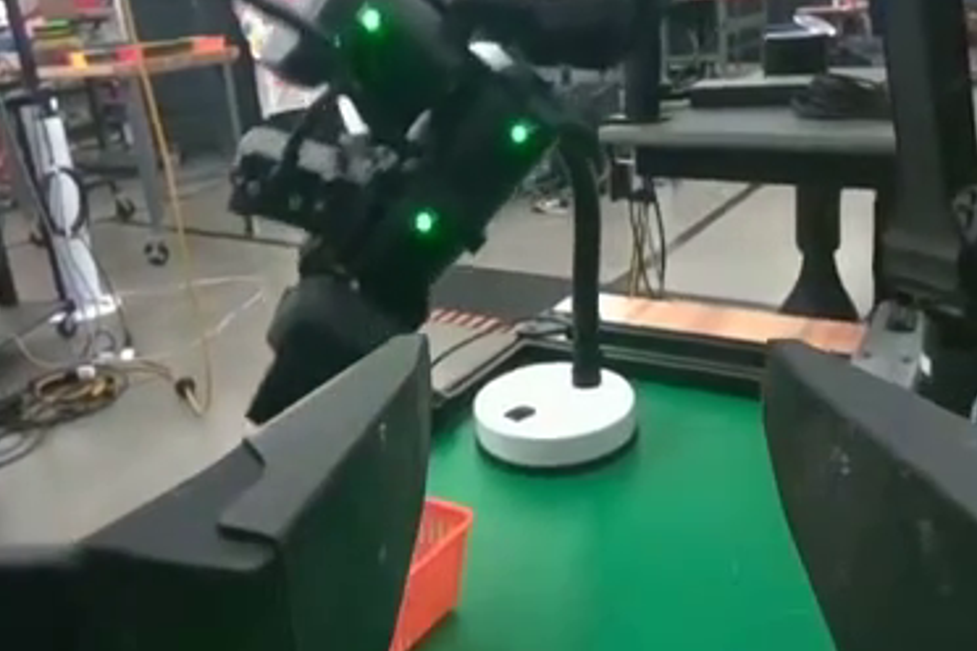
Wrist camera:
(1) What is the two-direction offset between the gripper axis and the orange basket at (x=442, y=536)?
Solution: left: 2.2 inches; down: 10.8 inches
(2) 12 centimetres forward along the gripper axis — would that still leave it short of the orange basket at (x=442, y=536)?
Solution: yes
